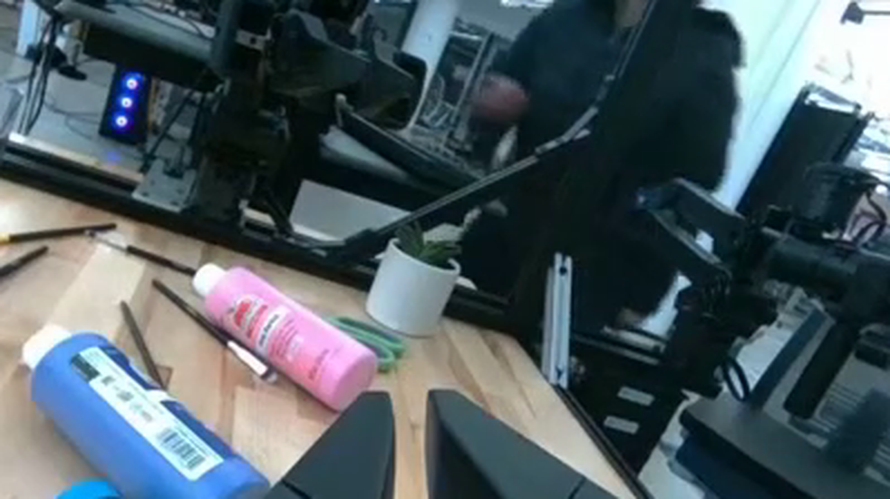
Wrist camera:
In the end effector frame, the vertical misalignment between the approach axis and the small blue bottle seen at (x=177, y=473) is 12.7 cm down.
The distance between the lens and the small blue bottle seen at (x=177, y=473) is 31.6 cm.
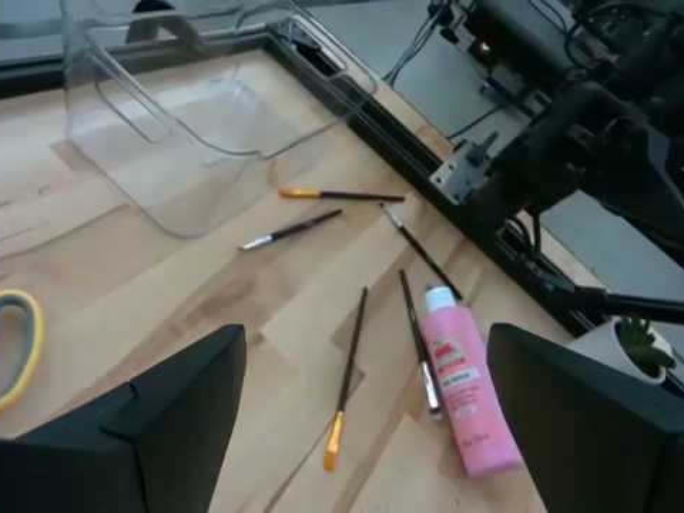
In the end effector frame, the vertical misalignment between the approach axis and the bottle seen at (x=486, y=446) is 19.6 cm down.
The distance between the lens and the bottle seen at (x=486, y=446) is 34.8 cm.
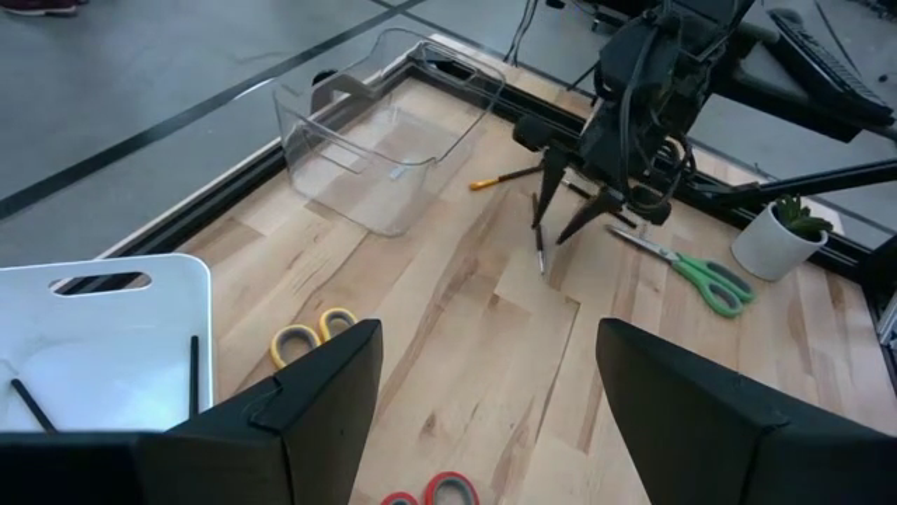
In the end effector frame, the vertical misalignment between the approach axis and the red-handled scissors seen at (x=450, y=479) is 21.1 cm down.
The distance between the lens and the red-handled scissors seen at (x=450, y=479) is 33.2 cm.
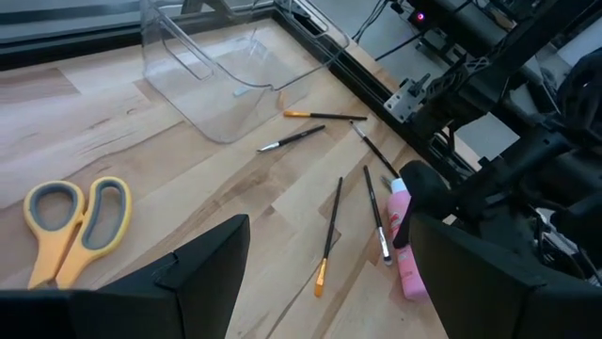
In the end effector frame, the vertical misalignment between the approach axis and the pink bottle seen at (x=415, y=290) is 19.1 cm down.
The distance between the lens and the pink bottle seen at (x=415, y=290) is 34.9 cm.
